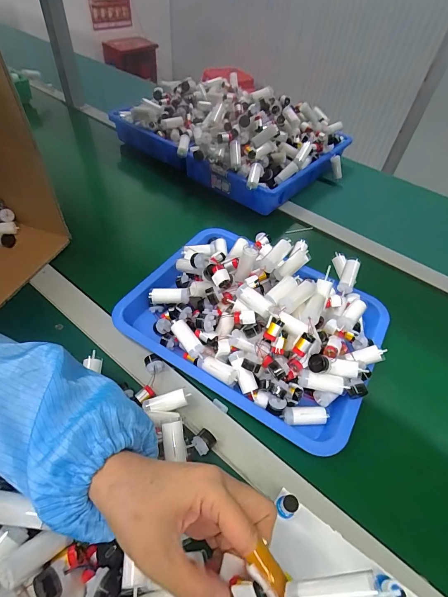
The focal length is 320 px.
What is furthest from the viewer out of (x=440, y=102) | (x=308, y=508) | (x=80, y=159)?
(x=440, y=102)

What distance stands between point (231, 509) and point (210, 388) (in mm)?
173

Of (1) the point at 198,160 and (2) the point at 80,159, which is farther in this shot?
(2) the point at 80,159

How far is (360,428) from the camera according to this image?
1.274 ft

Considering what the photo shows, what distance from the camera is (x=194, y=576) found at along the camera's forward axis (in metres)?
0.19

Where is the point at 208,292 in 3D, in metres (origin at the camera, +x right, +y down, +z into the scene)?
(-0.019, -0.008, 0.399)

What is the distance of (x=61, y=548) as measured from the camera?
0.811ft

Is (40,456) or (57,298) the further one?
(57,298)

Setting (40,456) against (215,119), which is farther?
(215,119)

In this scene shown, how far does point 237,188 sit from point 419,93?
5.716 feet

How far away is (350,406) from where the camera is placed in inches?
14.59

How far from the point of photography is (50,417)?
0.24m

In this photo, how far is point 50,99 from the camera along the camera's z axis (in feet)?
3.28

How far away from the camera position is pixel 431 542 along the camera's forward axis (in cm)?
31.9

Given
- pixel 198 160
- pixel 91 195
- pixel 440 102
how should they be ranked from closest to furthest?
pixel 198 160 < pixel 91 195 < pixel 440 102

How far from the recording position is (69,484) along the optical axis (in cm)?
21.6

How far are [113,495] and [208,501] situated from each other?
0.06 m

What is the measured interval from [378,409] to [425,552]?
0.466 feet

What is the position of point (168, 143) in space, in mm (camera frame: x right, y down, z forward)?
(-123, -341, 697)

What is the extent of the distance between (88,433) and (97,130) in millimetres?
980

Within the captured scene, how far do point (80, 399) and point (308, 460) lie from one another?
0.25 m

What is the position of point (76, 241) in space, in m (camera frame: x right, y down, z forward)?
(-0.560, -0.218, 1.210)

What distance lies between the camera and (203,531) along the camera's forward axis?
0.777 ft
